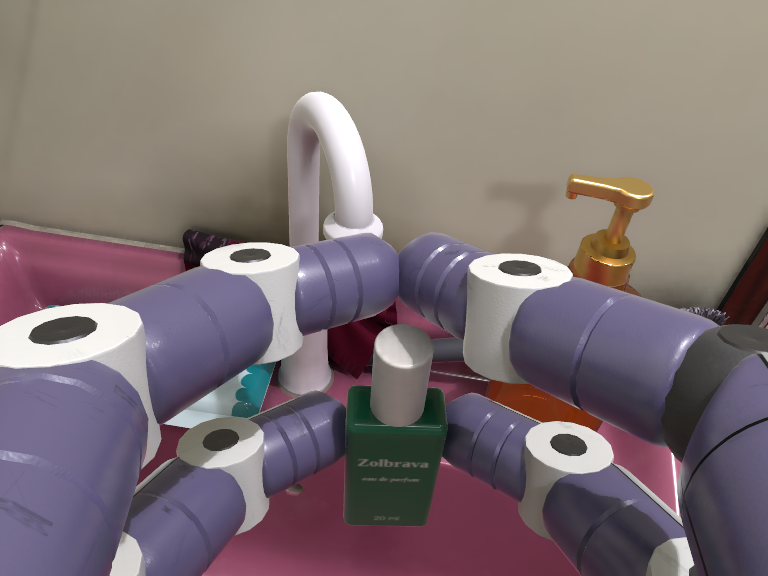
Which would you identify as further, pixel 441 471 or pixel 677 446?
pixel 441 471

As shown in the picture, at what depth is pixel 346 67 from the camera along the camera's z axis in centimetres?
33.1

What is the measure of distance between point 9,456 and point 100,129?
348 mm

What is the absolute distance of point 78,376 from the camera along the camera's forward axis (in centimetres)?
9.9

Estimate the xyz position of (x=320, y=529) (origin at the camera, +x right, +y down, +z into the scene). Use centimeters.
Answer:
(-4.8, 18.2, 45.2)

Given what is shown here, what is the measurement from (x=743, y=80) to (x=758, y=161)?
2.00 inches

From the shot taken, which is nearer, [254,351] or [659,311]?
[659,311]

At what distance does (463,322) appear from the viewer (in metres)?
0.157

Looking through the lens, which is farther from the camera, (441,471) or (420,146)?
(441,471)

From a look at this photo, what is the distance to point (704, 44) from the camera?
0.299 metres

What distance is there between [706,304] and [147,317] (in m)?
0.385

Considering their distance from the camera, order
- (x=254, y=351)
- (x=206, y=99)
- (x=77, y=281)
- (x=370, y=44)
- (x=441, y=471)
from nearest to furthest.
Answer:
1. (x=254, y=351)
2. (x=370, y=44)
3. (x=206, y=99)
4. (x=441, y=471)
5. (x=77, y=281)

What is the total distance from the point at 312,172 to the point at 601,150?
0.165 meters

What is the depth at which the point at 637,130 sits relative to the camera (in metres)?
0.332

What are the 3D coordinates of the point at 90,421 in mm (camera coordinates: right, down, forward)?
(-45, 20, 92)

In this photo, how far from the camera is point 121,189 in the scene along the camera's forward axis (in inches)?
16.01

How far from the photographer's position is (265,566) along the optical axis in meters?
0.475

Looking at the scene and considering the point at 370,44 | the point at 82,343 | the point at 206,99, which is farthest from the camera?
the point at 206,99

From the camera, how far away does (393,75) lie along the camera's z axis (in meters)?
0.330

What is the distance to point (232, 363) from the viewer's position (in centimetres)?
13.9

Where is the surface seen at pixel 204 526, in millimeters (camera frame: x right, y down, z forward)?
(-47, 62, 157)

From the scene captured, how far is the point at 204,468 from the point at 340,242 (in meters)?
0.075
